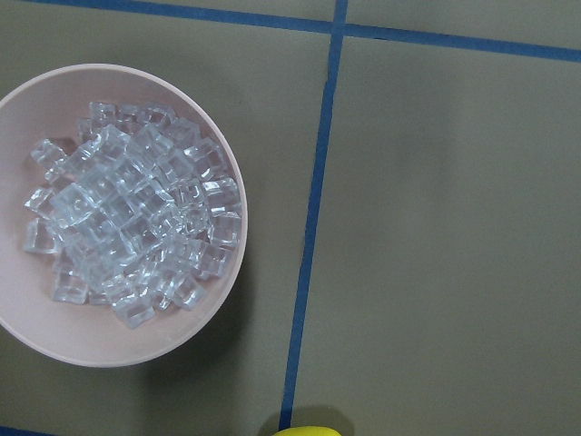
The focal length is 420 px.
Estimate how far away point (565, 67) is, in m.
0.350
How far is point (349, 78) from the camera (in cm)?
36.0
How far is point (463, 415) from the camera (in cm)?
37.1
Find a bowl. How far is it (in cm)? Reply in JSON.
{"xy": [85, 335], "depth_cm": 31.9}
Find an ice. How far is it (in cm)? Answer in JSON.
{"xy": [41, 241], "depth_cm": 33.5}
